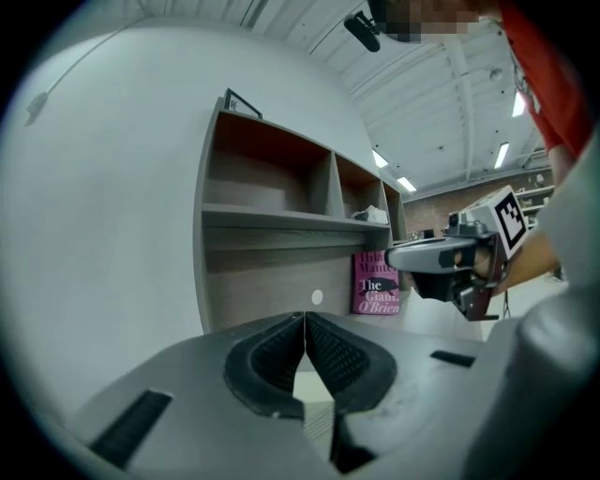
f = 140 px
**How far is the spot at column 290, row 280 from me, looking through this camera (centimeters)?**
39.6 cm

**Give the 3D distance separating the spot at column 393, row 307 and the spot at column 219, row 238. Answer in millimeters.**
602 mm

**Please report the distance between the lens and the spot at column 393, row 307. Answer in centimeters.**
44.4 cm

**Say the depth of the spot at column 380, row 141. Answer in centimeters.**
210.7 cm

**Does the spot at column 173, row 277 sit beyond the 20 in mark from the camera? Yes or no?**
no

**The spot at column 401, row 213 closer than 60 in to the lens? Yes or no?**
yes

